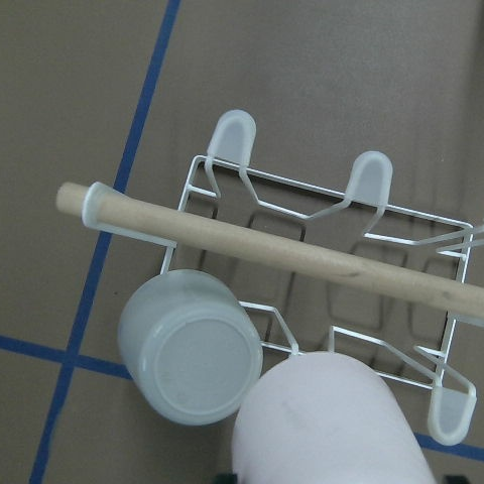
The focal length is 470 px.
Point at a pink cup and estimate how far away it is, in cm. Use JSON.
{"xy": [330, 422], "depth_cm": 14.2}
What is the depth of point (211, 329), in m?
0.213
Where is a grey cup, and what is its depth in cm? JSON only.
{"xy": [194, 358], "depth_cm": 21.1}
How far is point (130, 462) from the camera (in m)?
0.355
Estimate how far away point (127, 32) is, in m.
0.383
